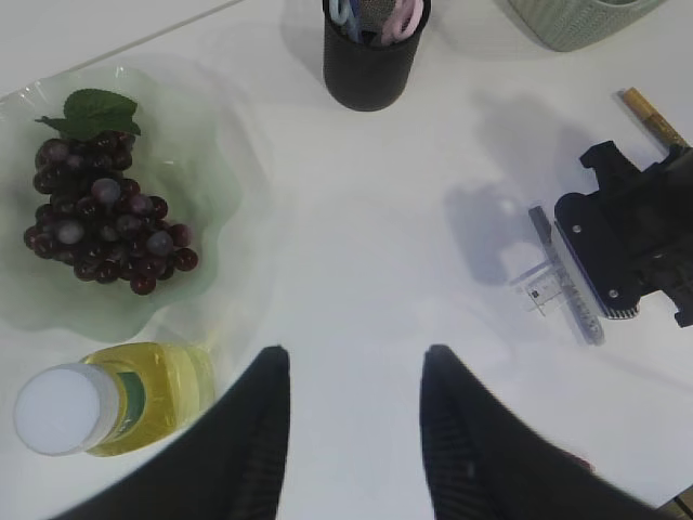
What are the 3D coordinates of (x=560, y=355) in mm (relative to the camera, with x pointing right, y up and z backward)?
(182, -97, -458)

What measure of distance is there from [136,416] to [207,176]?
22.4cm

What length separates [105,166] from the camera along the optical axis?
1.407 feet

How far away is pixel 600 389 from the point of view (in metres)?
0.454

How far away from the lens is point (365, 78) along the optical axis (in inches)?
17.55

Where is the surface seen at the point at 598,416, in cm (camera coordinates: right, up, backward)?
(21.0, -14.5, -44.9)

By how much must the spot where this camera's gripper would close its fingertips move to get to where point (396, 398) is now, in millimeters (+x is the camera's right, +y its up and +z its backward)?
(39, -98, -324)

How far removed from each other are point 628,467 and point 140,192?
455 mm

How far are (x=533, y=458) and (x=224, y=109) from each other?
0.468 metres

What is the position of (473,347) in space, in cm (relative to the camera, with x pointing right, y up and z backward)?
(10.8, -9.0, -45.7)

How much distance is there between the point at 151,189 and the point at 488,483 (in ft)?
1.481

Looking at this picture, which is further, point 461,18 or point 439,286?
point 461,18

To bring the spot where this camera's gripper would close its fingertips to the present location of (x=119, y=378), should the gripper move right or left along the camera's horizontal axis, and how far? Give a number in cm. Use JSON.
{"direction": "left", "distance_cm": 11.7}

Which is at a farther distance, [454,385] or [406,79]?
[406,79]

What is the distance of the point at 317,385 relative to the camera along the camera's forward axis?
44.4cm

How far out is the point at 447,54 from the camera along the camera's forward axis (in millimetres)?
520

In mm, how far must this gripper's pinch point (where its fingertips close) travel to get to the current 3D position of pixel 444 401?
29

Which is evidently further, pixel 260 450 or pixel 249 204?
pixel 249 204

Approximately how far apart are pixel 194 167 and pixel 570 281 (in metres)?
0.343

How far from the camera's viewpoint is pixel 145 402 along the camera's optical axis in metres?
0.294

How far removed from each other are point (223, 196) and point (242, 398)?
358 mm

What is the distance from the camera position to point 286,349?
449 millimetres

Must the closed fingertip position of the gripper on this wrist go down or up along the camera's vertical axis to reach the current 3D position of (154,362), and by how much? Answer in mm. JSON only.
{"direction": "down", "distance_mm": 39}

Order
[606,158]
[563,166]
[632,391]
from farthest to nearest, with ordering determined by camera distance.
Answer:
[563,166] → [632,391] → [606,158]

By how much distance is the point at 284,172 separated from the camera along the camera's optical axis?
0.485 m

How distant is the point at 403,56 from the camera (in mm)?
427

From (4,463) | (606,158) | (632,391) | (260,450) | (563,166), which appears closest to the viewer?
(260,450)
